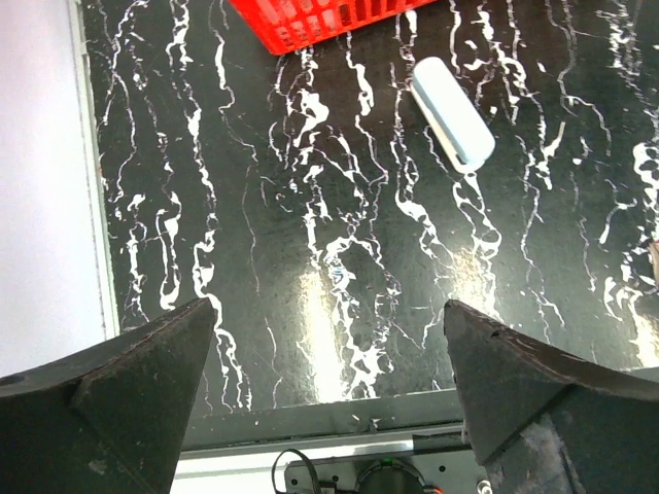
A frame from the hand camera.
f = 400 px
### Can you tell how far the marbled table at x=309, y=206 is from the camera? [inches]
Around 15.7 inches.

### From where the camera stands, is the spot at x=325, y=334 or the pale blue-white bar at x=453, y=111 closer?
Going with the pale blue-white bar at x=453, y=111.

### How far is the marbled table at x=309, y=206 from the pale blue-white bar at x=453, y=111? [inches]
My estimate is 6.2 inches.

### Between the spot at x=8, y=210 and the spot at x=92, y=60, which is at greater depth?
The spot at x=92, y=60 sits farther back.

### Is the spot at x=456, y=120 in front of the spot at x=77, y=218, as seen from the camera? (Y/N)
Y

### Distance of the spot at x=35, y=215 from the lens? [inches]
Close to 15.1 inches.

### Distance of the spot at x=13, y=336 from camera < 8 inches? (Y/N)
N

